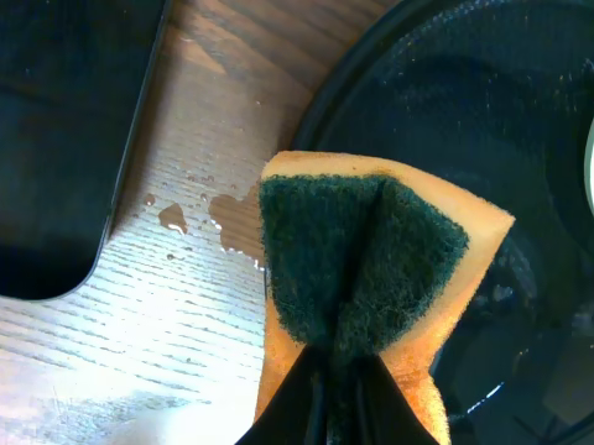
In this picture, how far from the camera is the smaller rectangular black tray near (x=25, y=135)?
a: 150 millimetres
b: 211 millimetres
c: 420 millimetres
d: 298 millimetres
b: 211 millimetres

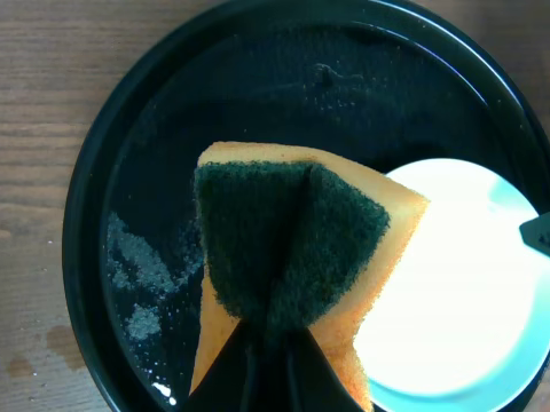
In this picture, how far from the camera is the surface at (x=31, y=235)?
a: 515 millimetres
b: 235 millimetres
b: 235 millimetres

